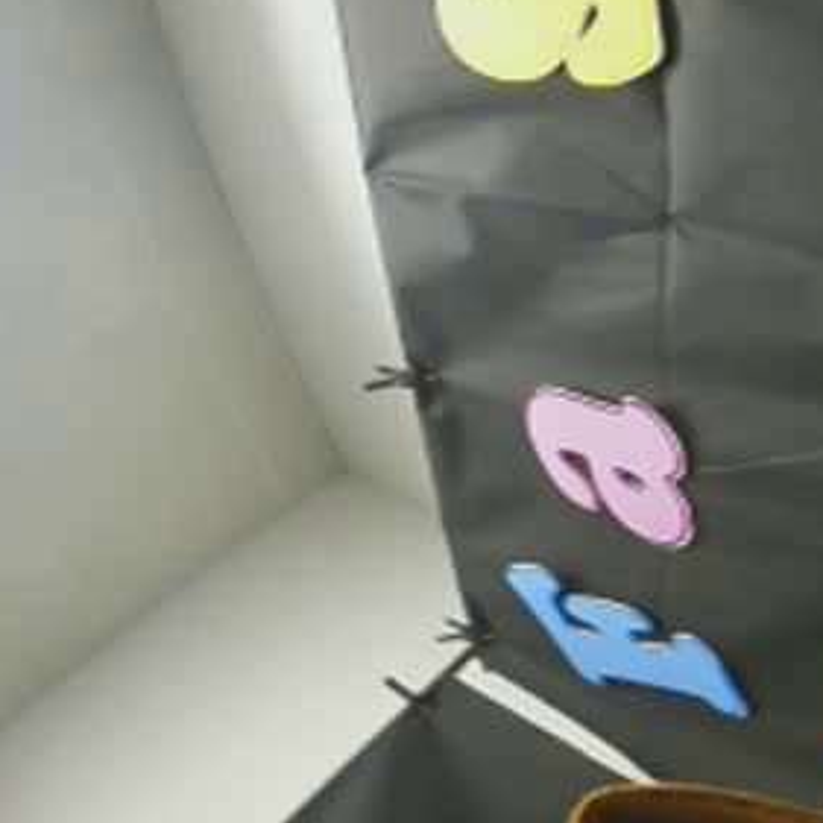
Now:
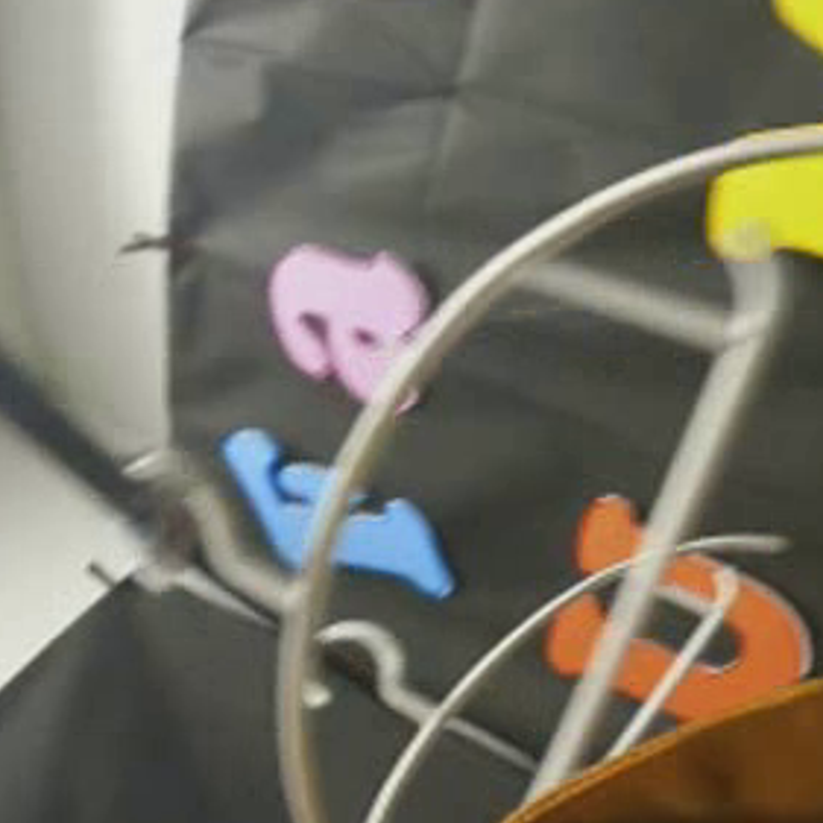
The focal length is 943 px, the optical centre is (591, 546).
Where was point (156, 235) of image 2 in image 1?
[399, 370]
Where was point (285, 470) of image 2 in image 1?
[568, 599]
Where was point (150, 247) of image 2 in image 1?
[396, 382]
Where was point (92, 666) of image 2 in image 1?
[393, 775]
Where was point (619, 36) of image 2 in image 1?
out of view
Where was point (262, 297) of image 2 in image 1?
[518, 431]
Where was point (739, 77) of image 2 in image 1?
out of view
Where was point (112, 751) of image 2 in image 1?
out of view
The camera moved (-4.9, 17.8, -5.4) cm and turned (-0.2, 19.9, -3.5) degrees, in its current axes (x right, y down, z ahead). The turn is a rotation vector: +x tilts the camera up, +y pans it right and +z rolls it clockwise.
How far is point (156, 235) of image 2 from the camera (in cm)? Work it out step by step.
In image 1: (399, 370)
Lens distortion: too large to triangulate
Depth ≈ 111.0 cm
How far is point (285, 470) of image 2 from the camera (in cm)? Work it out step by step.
In image 1: (568, 599)
Lens distortion: too large to triangulate
Depth ≈ 130.2 cm
